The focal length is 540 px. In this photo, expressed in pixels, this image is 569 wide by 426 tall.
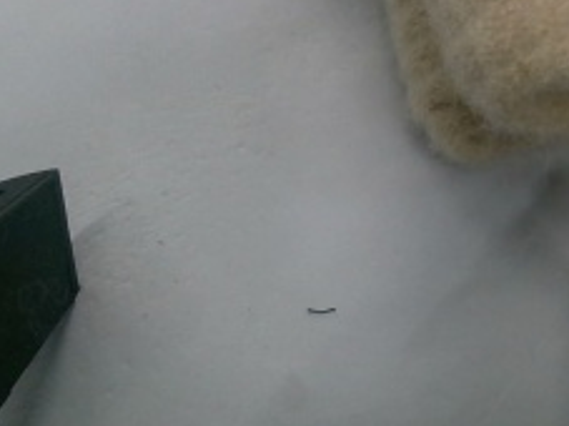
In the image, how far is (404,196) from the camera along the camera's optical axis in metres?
0.103

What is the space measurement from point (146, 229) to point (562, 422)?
7.8 centimetres

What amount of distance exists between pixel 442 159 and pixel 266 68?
4.1 cm

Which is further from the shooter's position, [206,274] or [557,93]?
[206,274]

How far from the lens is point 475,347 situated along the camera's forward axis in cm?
9.1

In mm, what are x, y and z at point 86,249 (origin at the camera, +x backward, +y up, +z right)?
(-98, -6, -35)

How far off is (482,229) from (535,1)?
1.66 inches

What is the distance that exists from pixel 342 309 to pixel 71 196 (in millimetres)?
54

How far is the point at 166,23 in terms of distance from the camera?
0.119 m

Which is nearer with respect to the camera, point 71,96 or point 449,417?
point 449,417

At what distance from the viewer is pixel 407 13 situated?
0.334ft

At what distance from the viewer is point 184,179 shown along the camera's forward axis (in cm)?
10.4

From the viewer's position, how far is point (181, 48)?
0.381ft

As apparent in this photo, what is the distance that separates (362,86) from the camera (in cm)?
11.3

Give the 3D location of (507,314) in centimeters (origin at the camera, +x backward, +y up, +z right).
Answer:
(-9.4, -1.8, 3.9)

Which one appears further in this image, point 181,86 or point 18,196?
point 181,86

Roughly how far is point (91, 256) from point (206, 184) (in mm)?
24

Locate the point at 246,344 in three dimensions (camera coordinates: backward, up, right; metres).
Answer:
(-0.091, -0.022, -0.006)

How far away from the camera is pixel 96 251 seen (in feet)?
0.320

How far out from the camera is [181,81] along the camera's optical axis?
11.3cm
